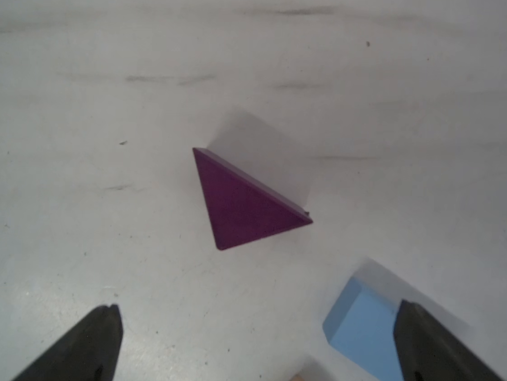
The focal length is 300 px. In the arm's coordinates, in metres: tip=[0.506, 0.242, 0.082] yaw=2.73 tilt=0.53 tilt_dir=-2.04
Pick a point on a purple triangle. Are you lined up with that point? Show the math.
Purple triangle: pixel (246, 207)
Where the gripper would land: (258, 266)
Offset right in the image ~ -0.006 m
Offset up in the image ~ 0.029 m
Image right, in the arm's axes = (cos(yaw), sin(yaw)) = (cos(2.73), sin(2.73)) = (-0.916, 0.400)
Image up, in the arm's axes = (-sin(yaw), cos(yaw)) = (-0.400, -0.916)
Move = offset right * image right + offset up * image up = -0.006 * (-0.916, 0.400) + 0.029 * (-0.400, -0.916) = (-0.006, -0.029) m
Goal = tip + move = (0.506, 0.242) + (-0.006, -0.029) = (0.500, 0.213) m
Distance to move = sqrt((-0.006)**2 + (-0.029)**2) = 0.030 m
Lined up (within 0.02 m)? 0.030 >= 0.02, so no
